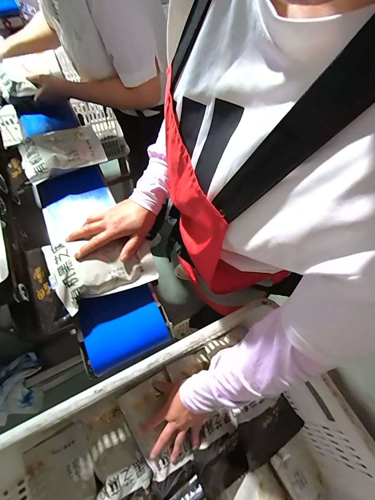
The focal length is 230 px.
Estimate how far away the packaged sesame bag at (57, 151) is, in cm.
54.7
